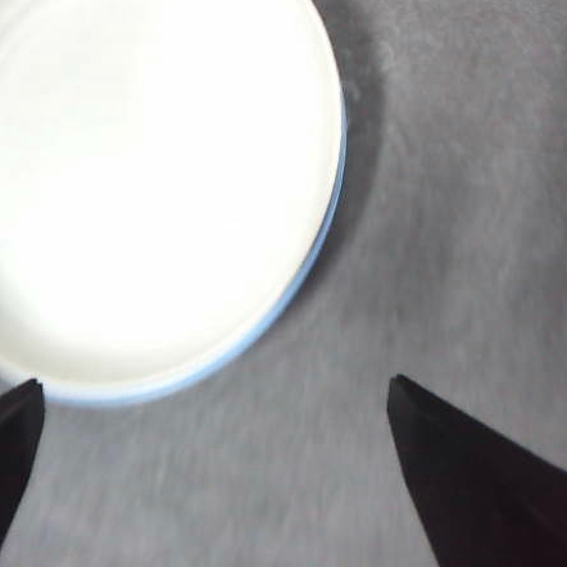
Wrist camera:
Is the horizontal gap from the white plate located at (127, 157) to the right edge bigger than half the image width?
Yes
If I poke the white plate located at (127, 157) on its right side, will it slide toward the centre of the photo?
No
